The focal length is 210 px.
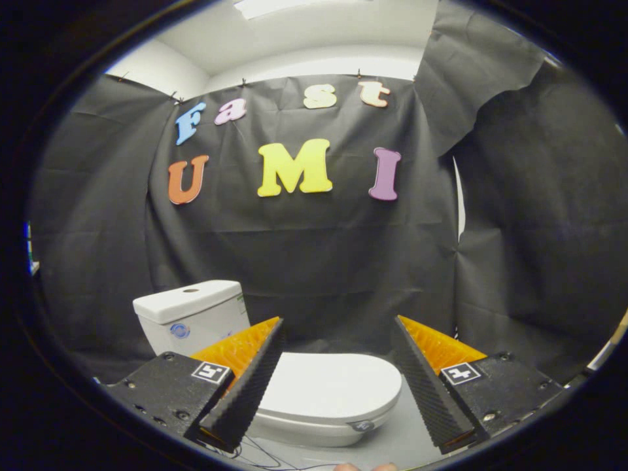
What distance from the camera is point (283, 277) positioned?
3.632 feet

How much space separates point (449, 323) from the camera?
84.5cm

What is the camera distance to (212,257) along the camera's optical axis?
1.10 m

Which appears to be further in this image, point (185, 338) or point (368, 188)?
point (368, 188)

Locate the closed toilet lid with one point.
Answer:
(337, 386)

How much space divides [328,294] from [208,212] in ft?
2.79

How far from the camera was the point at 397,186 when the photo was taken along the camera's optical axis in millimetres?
1005

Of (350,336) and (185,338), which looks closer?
(185,338)

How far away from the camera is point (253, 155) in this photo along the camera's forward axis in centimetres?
105.8

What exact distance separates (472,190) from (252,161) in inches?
43.69

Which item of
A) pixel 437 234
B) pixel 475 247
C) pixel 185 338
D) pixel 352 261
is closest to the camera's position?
pixel 185 338

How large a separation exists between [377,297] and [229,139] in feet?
4.45

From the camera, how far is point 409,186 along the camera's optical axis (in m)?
0.98

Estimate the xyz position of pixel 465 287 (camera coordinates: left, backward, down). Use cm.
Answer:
(-68.1, -75.0, 27.5)

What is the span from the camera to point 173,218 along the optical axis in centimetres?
108.8

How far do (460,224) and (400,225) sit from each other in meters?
0.32

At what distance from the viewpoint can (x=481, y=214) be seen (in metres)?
0.67

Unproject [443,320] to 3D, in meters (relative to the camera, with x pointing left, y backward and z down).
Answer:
(-0.667, -0.874, 0.521)
